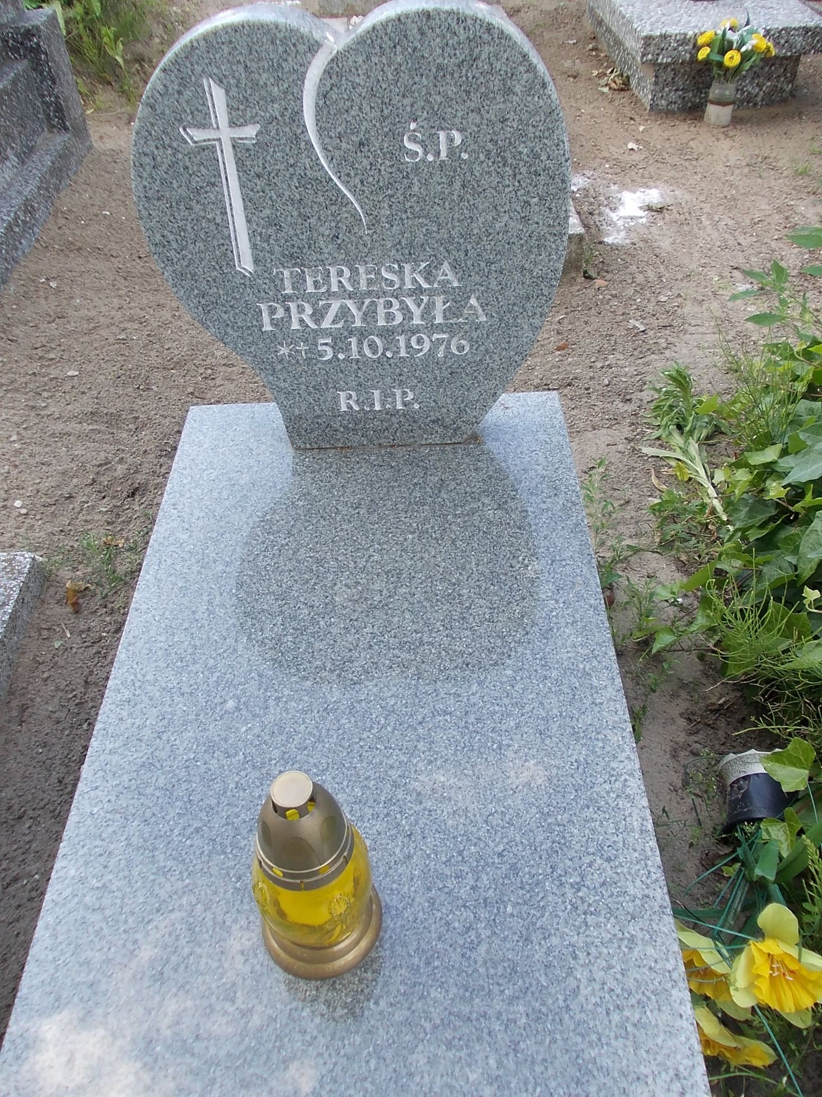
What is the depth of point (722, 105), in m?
2.693
